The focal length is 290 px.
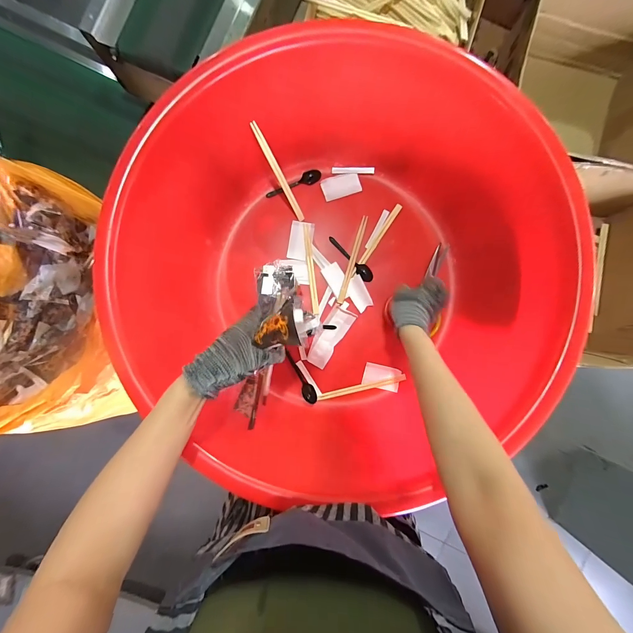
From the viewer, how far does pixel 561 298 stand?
41.5 cm

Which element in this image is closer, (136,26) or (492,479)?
(492,479)

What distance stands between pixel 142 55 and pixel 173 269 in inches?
17.59

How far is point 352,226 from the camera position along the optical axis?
61.2 centimetres

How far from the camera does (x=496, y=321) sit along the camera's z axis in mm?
514

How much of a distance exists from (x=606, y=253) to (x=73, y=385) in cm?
106.1

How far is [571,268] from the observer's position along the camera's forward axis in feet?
1.334

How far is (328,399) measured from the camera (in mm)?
606

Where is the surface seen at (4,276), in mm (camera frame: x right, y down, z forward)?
(-642, -82, 594)

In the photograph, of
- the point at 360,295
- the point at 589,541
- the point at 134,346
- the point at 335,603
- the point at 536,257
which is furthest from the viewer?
the point at 589,541

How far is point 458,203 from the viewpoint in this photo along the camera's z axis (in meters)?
0.565

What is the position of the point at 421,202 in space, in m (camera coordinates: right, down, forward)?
(0.226, -0.245, 0.617)

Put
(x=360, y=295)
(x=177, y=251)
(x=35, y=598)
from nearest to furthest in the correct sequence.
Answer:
(x=35, y=598), (x=177, y=251), (x=360, y=295)

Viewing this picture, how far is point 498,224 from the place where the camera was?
513 mm

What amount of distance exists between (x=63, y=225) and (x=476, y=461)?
2.706 feet

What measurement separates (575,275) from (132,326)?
636 mm

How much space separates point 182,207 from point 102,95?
53.2 cm

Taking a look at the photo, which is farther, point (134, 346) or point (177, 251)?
point (177, 251)

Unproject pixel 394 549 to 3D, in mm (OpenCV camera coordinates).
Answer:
(67, 198, 245)

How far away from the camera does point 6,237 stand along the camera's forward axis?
409 millimetres

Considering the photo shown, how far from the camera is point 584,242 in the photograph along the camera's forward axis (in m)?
0.394

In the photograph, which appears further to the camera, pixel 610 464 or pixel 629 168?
pixel 610 464

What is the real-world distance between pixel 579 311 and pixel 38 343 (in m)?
0.977
